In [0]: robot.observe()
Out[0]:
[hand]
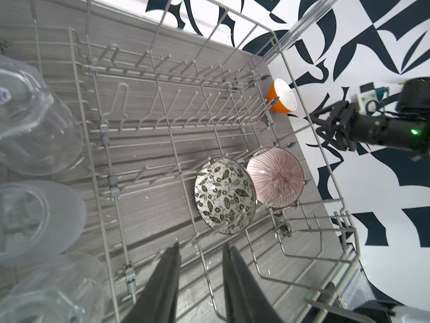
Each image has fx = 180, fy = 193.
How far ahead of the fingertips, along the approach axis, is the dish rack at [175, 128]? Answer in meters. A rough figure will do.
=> 0.30
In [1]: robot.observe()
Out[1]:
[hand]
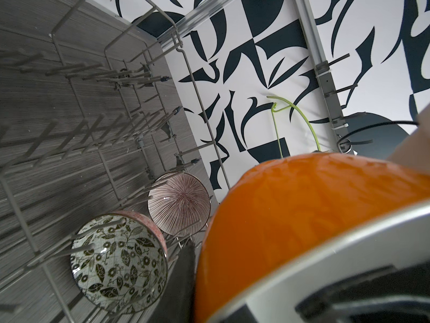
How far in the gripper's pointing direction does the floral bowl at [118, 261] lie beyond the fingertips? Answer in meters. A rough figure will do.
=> 0.10
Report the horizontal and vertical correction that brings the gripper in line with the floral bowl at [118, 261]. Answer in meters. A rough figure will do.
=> left by 0.11 and down by 0.15
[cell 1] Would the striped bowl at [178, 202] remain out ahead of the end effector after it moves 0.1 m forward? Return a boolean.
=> True
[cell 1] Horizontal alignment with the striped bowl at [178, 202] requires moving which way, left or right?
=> left
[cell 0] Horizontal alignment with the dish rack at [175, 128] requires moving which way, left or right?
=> left
